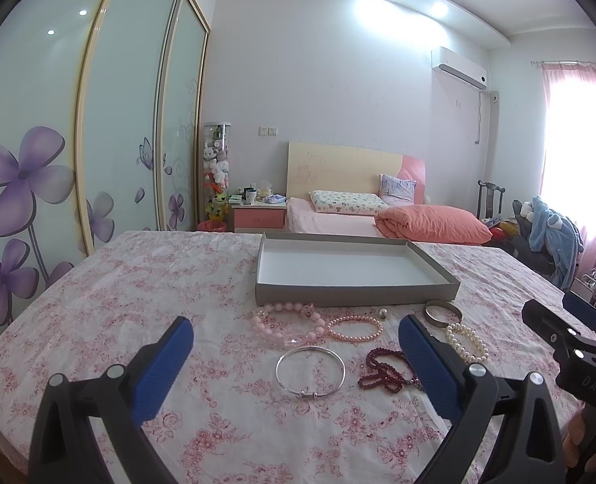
depth to the floral-sheeted bed at (x=136, y=277): 0.35 m
estimated 3D distance, the floral-sheeted bed at (x=136, y=277) to the shallow grey cardboard tray at (x=354, y=295): 0.35 m
farther from camera (the spot at pixel (x=171, y=441) vs the shallow grey cardboard tray at (x=354, y=295)): the shallow grey cardboard tray at (x=354, y=295)
nearer to lens (the spot at pixel (x=145, y=104) / the spot at pixel (x=326, y=329)): the spot at pixel (x=326, y=329)
Euclidean the spot at pixel (x=212, y=172)–the spot at pixel (x=145, y=104): 1.01 m
camera-to-spot at pixel (x=212, y=172) distance: 2.07 m
the spot at pixel (x=171, y=441)–the spot at pixel (x=243, y=327) distance: 0.16 m
the spot at pixel (x=161, y=143) camera distance: 1.34 m
